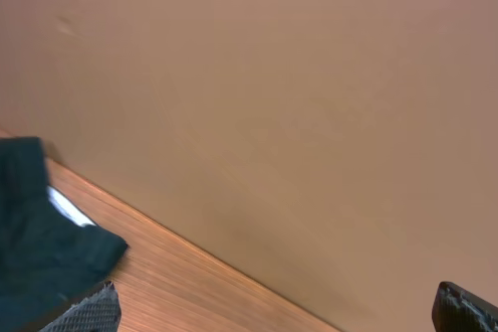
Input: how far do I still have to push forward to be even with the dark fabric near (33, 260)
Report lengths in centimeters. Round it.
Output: 25
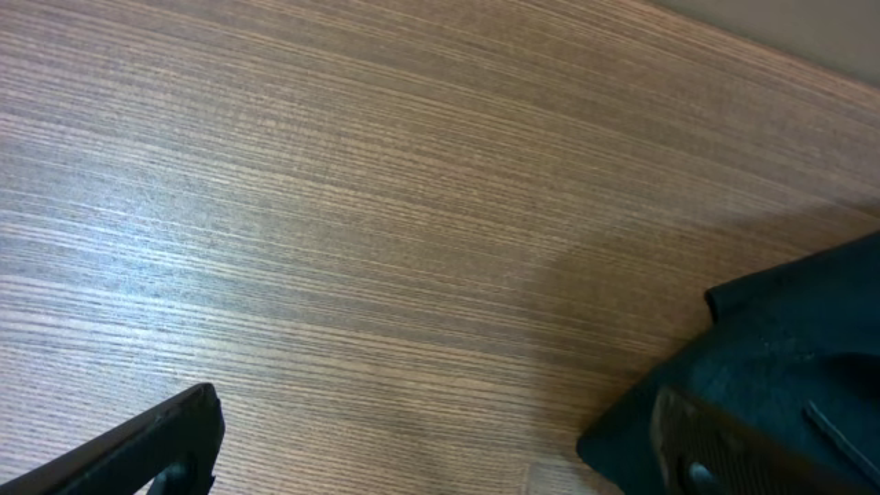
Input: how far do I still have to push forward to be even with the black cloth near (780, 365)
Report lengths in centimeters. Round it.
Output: 9
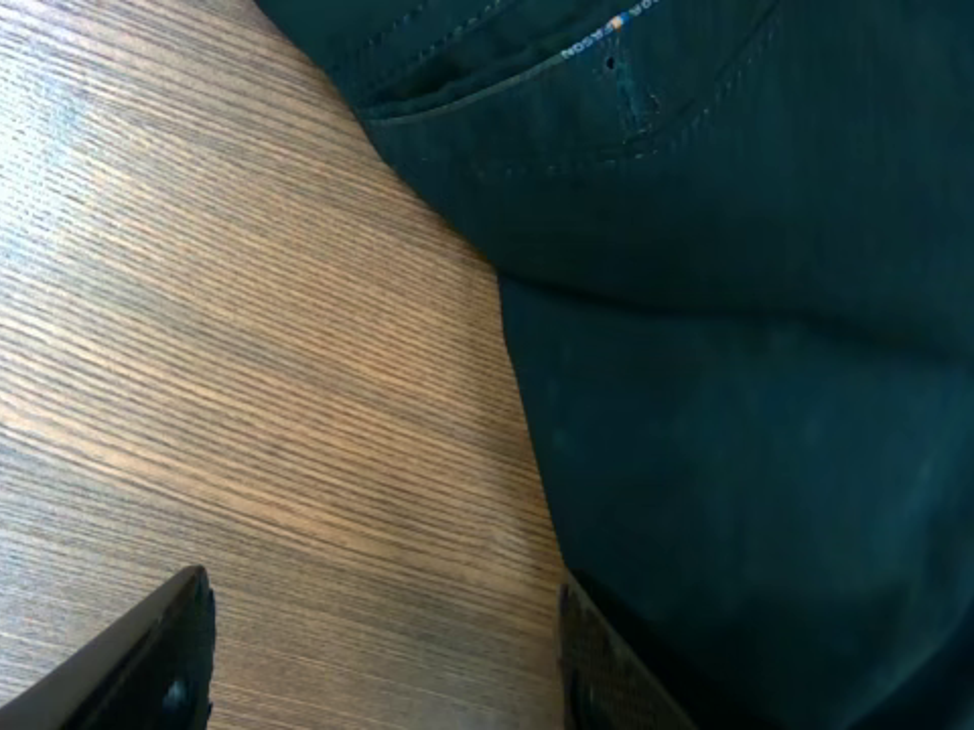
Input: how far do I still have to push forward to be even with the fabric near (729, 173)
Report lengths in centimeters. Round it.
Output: 8
